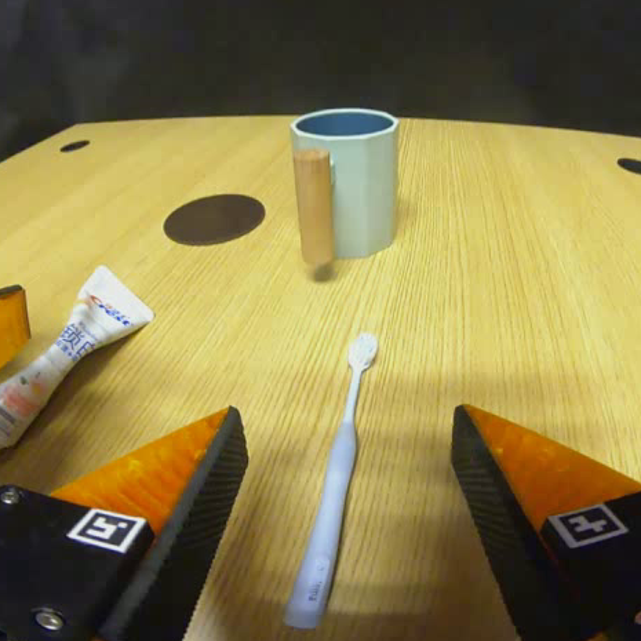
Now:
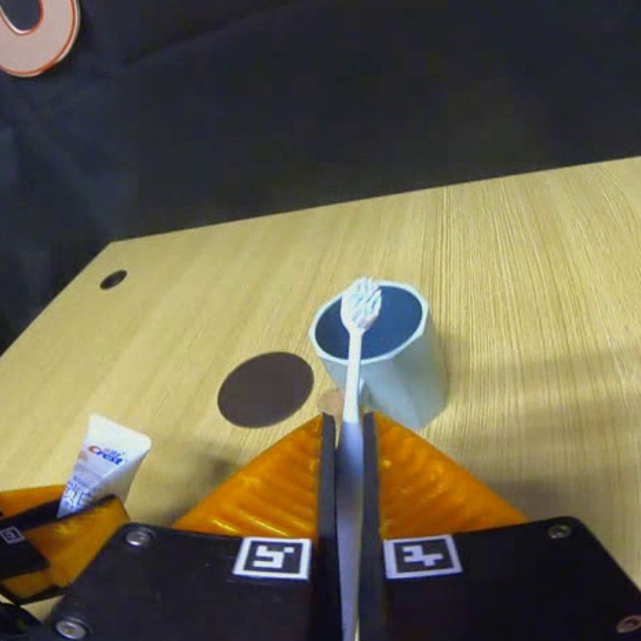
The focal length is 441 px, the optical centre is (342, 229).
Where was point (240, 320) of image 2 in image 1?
[195, 178]
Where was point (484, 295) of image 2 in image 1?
[431, 184]
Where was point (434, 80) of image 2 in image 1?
[426, 22]
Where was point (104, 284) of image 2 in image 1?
[64, 149]
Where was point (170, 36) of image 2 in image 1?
out of view
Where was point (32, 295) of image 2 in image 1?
out of view
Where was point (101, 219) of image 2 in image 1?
[76, 99]
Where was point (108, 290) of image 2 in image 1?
[66, 153]
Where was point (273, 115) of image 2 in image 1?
[277, 22]
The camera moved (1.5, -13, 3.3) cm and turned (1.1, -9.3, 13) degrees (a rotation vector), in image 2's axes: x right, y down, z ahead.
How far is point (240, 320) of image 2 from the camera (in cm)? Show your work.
Same point in image 1: (195, 178)
Lens distortion: too large to triangulate
Depth by eye ~ 42.2 cm
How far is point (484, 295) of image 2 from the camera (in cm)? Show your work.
Same point in image 1: (431, 184)
Lens distortion: too large to triangulate
Depth by eye ~ 35.8 cm
